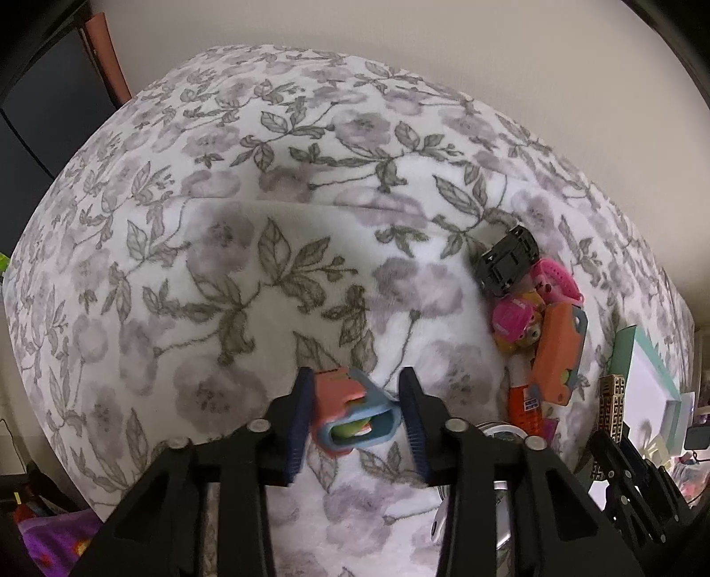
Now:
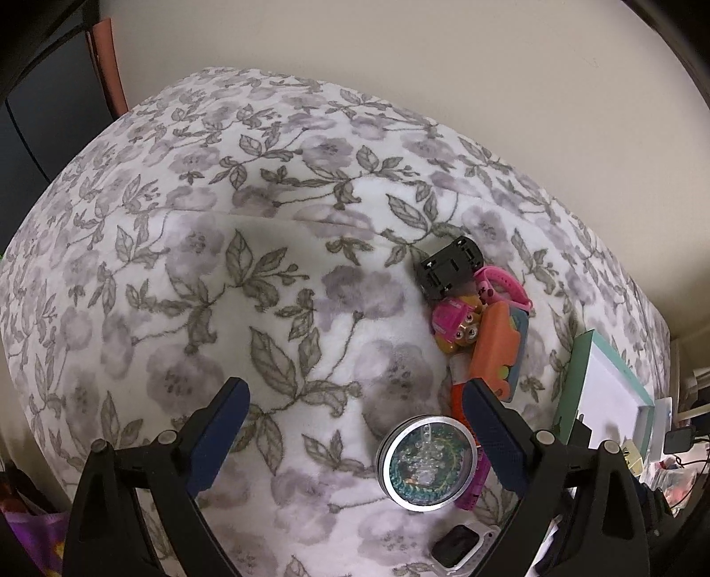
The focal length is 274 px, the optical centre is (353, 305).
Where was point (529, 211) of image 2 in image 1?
[572, 196]
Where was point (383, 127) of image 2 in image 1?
[419, 102]
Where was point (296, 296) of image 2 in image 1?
[344, 294]
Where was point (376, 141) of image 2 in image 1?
[414, 117]
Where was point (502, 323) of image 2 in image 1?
[566, 325]
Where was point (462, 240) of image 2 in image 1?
[519, 230]
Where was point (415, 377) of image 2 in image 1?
[474, 381]
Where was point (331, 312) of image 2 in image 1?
[385, 311]
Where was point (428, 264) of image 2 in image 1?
[490, 258]
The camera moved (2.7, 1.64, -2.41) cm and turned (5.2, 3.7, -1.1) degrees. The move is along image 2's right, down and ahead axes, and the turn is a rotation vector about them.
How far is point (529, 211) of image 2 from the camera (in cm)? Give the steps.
In image 1: (572, 196)
Lens distortion: too large to triangulate
Depth by eye ≈ 29.6 cm
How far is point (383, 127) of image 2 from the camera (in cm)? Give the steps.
In image 1: (419, 102)
Lens distortion: too large to triangulate
Depth by eye ≈ 31.8 cm
